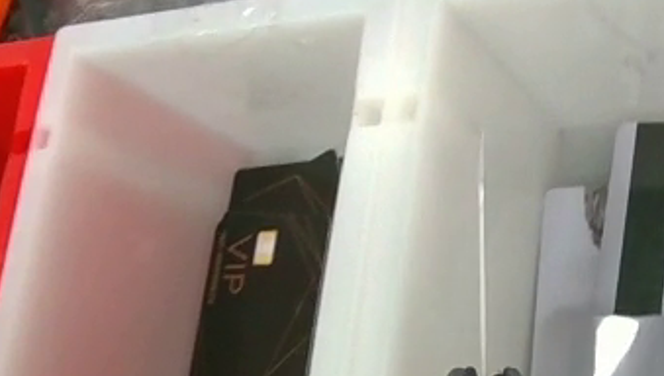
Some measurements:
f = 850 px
How far back from the lens is the surface at column 598, row 61? Give it in metres. A rough figure will do.
0.20
Can you tell how far the surface at column 478, row 173 is from the camera? Give it in metres. A rough figure will do.
0.20
What distance is there between the surface at column 167, row 77 and the surface at column 290, row 331? Give it in metres. A rough figure will do.
0.08
Compute the depth of the surface at column 539, row 34 in camera coordinates. Give it in metres. A rough figure will do.
0.19
Tell me the distance from the viewpoint to the surface at column 404, row 34. Give it in metres. A rough figure will do.
0.19
For this image, determine the depth of the surface at column 167, row 77. Give it in metres. A rough figure will do.
0.26
Tell me the distance from the viewpoint to the surface at column 138, row 55. Give it in metres. A rough figure will do.
0.26
